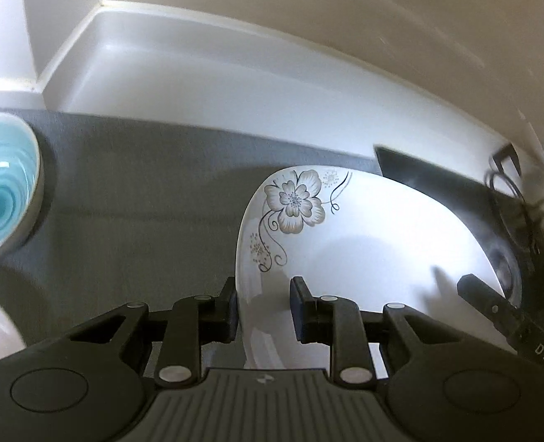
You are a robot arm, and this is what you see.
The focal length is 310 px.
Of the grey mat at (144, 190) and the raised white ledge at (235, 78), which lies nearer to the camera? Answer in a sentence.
Depth-wise, of the grey mat at (144, 190) and the raised white ledge at (235, 78), the nearer is the grey mat.
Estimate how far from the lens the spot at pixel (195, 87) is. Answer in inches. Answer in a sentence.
From where the picture was taken, the spot at pixel (195, 87) is about 11.6 inches away.
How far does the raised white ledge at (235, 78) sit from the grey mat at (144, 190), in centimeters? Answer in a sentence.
In the real scene, the grey mat at (144, 190) and the raised white ledge at (235, 78) are separated by 17.3 centimeters, point to point.
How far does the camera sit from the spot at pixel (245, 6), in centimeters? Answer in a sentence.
From the viewpoint of this photo, the spot at pixel (245, 6) is 25.9 centimeters away.
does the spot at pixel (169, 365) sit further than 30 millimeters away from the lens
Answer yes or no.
yes
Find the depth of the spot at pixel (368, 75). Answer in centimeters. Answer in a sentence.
The distance from the camera to the spot at pixel (368, 75) is 33.7 centimeters.
